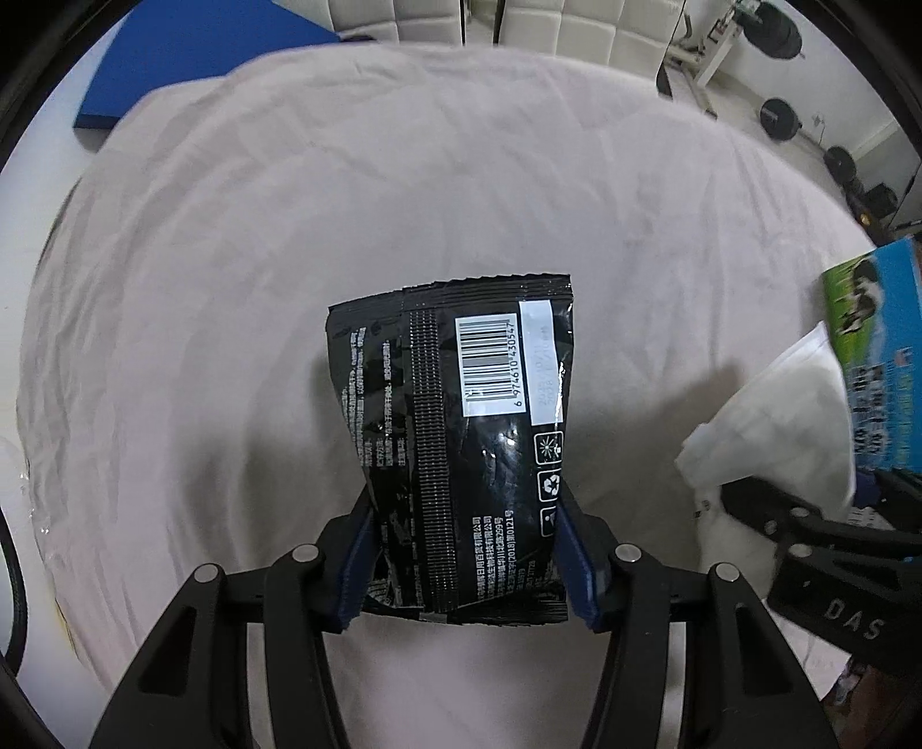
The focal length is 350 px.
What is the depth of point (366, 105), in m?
0.204
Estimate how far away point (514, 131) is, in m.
0.204
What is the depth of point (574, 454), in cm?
19.0
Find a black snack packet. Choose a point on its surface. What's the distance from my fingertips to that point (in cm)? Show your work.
Where the fingertips would meet: at (464, 481), depth ≈ 13.1 cm
Black snack packet: at (461, 415), depth ≈ 9.2 cm
Forward = object depth − fingertip depth = 9.2 − 13.1 = -3.9 cm
Right of the fingertips ≈ -0.1 cm
Down from the fingertips ≈ -2.8 cm
Distance = √(forward² + right² + down²) = √((-3.9)² + (-0.1)² + (-2.8)²) = 4.8 cm
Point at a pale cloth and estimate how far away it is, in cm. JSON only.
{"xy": [288, 231], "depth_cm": 19.5}
